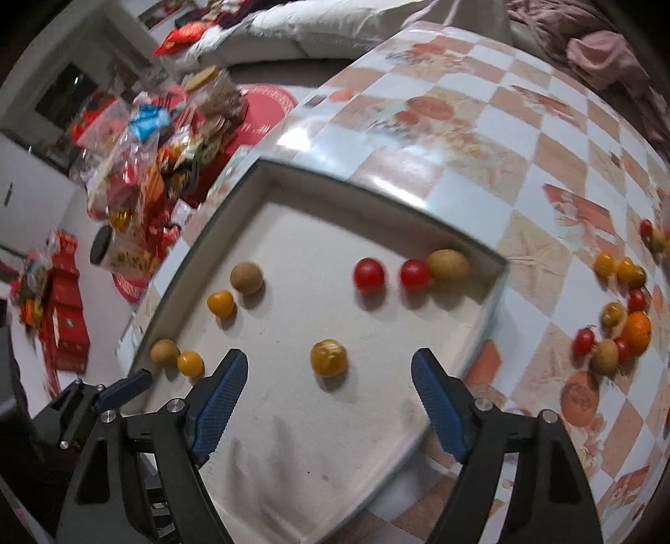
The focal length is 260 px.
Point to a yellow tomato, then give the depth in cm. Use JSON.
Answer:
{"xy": [329, 358], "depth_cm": 14.7}

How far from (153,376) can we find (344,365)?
0.643ft

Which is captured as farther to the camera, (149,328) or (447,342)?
(149,328)

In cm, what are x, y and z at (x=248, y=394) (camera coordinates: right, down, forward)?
(-5.9, 8.1, 17.2)

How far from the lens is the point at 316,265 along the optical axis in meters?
0.19

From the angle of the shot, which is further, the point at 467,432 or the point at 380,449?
the point at 380,449

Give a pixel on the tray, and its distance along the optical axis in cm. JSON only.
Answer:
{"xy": [292, 460], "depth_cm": 15.0}

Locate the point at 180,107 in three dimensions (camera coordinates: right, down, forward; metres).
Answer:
(-0.516, -0.621, 0.626)

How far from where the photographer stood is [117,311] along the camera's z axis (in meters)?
1.19

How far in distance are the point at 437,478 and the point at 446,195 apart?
209 mm

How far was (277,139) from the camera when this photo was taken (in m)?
0.25

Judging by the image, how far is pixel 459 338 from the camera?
0.15 metres

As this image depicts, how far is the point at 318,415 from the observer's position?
156 mm

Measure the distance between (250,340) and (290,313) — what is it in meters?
0.04

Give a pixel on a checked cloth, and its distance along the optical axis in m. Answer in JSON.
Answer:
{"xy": [481, 138], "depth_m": 0.181}

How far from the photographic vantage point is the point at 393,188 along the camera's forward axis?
0.633 ft

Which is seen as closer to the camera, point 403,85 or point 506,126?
point 506,126

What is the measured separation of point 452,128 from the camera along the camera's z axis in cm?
19.2

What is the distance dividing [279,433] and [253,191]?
198 mm

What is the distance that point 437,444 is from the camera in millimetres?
136
